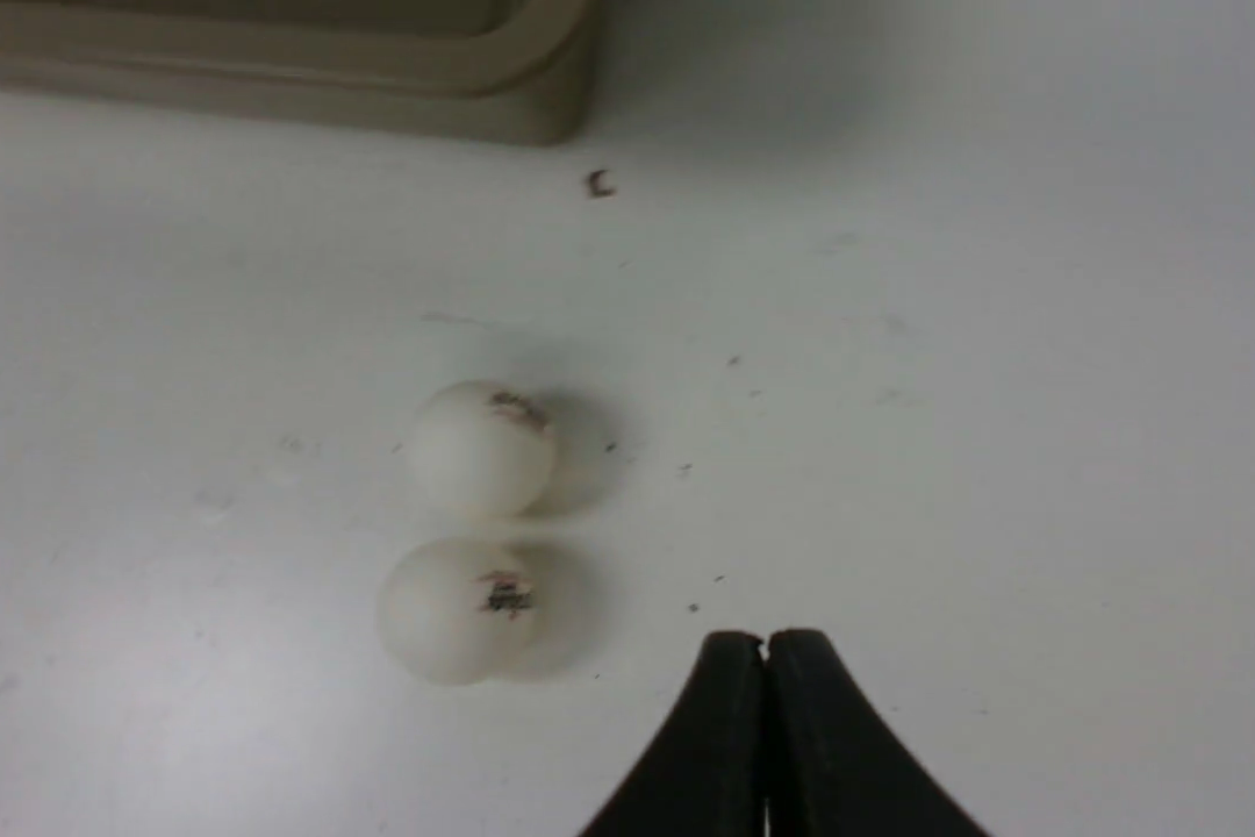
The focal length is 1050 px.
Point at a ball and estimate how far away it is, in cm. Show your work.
Location: (456, 602)
Opposite edges: (377, 612), (533, 612)
Size in pixels = 533 − 377 = 156 px
Physical size ≈ 4.0 cm
Depth = focal length × physical size ÷ size in pixels = 1050 × 4.0 ÷ 156 = 26.9 cm
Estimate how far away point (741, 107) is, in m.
0.33
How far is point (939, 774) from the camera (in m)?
0.28
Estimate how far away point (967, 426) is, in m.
0.30
